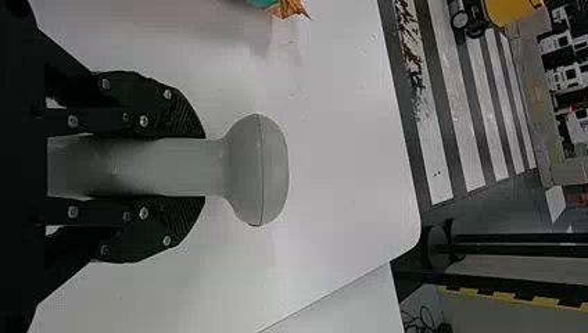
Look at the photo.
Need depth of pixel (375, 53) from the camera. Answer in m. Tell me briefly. Roughly 0.45m from the viewpoint.
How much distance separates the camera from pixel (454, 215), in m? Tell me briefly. Pixel (454, 215) sits about 2.38m away.
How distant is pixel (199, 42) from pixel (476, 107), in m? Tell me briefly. roughly 3.61m
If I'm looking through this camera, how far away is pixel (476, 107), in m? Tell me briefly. I'd estimate 3.22m.
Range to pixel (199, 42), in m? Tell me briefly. I'd say 0.26m.
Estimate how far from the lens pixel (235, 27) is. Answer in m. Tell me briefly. It's 0.28m away.
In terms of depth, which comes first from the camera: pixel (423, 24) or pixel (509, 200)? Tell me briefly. Pixel (423, 24) is closer to the camera.
